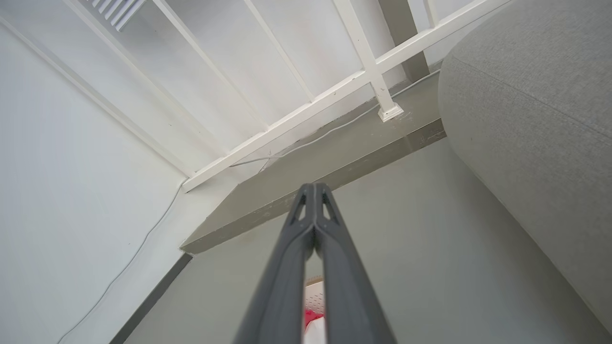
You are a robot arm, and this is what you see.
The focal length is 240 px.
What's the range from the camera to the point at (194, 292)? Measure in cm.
That's 88.1 cm.
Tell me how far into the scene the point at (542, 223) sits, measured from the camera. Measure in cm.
Looks like 28.9 cm.
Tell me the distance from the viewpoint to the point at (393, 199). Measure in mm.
656 mm from the camera.
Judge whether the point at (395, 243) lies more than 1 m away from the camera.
No
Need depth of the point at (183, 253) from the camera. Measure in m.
Roughly 1.031 m from the viewpoint.
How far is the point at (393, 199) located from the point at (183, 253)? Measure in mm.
I get 915 mm.
